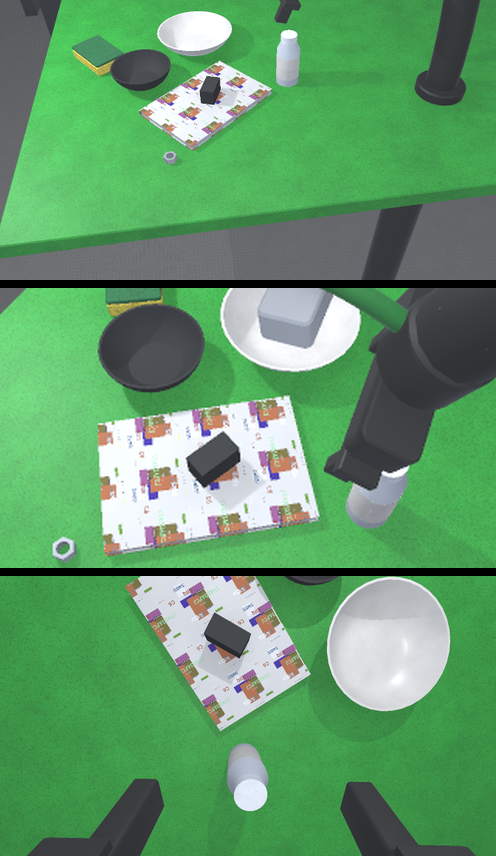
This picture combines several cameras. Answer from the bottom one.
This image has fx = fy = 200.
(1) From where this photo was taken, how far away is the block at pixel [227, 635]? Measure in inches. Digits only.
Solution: 8.8
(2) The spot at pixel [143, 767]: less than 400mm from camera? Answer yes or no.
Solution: Yes.
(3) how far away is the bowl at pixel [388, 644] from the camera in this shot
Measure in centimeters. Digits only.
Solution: 27.6
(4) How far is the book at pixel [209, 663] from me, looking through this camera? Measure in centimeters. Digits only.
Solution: 25.3
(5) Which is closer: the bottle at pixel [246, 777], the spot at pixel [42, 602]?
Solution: bottle at pixel [246, 777]
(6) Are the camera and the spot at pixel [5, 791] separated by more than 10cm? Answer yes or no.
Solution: Yes.
